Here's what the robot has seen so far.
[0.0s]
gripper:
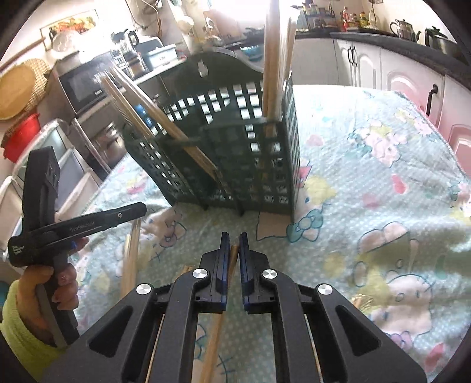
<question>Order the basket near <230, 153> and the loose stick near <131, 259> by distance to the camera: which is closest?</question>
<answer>The basket.</answer>
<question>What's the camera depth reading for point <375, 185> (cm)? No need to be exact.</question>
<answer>16 centimeters.</answer>
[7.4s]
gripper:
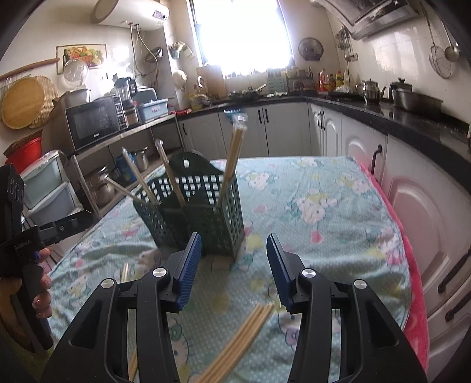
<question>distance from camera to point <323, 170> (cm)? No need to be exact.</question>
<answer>49 centimeters.</answer>
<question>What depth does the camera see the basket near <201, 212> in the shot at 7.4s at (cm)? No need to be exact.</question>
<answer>25 centimeters.</answer>
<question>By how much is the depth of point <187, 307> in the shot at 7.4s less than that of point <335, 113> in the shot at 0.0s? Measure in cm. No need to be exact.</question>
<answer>7 centimeters.</answer>
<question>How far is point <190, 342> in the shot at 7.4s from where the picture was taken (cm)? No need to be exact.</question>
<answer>16 centimeters.</answer>
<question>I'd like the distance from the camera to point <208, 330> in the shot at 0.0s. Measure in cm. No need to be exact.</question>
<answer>12 centimeters.</answer>
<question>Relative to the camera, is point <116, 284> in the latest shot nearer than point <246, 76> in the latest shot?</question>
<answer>Yes.</answer>
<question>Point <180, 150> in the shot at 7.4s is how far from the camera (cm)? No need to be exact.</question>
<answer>174 centimeters.</answer>
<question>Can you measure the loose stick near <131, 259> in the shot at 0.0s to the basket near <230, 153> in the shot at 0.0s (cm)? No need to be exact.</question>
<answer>18 centimeters.</answer>
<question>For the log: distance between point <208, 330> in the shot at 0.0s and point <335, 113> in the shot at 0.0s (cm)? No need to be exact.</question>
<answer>38 centimeters.</answer>
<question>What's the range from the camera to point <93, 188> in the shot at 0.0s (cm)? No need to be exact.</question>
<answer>73 centimeters.</answer>
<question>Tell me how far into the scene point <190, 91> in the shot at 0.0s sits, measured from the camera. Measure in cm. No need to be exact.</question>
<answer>18 centimeters.</answer>
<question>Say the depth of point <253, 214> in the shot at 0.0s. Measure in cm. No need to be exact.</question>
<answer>19 centimeters.</answer>
